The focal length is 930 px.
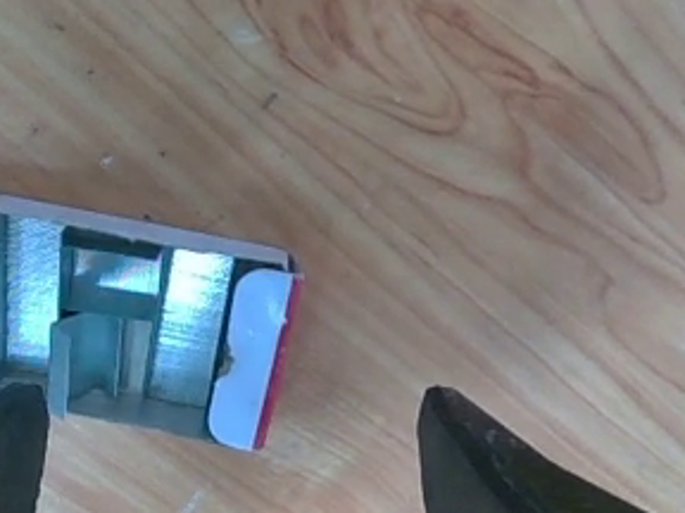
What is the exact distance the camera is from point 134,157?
160 millimetres

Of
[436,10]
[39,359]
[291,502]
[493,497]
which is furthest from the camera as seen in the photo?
[291,502]

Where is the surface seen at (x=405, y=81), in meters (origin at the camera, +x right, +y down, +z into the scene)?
(0.010, -0.029, 0.156)

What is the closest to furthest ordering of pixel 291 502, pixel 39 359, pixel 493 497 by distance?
pixel 493 497, pixel 39 359, pixel 291 502

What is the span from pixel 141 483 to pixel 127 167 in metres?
0.07

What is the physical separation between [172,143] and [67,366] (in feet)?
0.16

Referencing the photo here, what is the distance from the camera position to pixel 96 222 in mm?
162

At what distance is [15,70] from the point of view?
0.504 ft

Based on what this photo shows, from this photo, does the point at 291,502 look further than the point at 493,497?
Yes

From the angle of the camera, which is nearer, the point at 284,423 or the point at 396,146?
the point at 396,146

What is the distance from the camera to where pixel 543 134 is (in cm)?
16.0

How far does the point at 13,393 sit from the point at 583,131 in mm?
102

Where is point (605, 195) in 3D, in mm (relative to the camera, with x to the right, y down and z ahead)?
(45, -10, 165)

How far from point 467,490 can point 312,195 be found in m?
0.07

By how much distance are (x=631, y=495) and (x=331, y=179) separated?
9.1cm

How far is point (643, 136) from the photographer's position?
160 mm

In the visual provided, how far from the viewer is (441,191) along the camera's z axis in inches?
6.45

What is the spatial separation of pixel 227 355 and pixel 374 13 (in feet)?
0.21

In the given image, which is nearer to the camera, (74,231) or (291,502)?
(74,231)

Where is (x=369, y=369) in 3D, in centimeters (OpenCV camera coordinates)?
(0.5, 2.2, 17.9)

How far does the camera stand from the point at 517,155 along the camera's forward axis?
0.529 ft

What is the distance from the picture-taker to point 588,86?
0.16 metres

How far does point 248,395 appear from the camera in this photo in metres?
0.17
